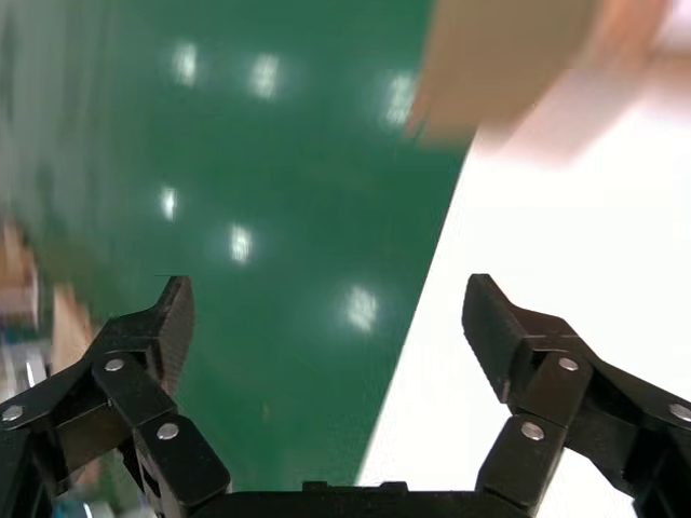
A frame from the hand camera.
Q1. Range to the surface at (156, 36)? Answer in centimetres.
A1. 115.6cm

Q2. Is the gap between the camera and the surface at (514, 183) smaller than 60cm?
A2. yes

Q3. how much further is the surface at (149, 32) than the surface at (202, 449) from the cam
Answer in centimetres.
A3. 110.7cm

Q4. How much deeper does the surface at (168, 44) sit in the image than the surface at (675, 95)? Answer in centimetres.
A4. 88.4cm

Q5. depth of the surface at (450, 246)
Answer in centimetres.
A5. 33.2cm

Q6. I'd like to know the distance between the surface at (514, 183) and the surface at (450, 246). Answer in centimetres.
A6. 5.9cm

Q7. Quick check: how far is the surface at (168, 44) from the surface at (202, 449)? Answer in centimetres.
A7. 125.8cm

Q8. Could you work out the distance between the surface at (675, 95) and the surface at (149, 32)? Answer in centimetres.
A8. 126.8cm

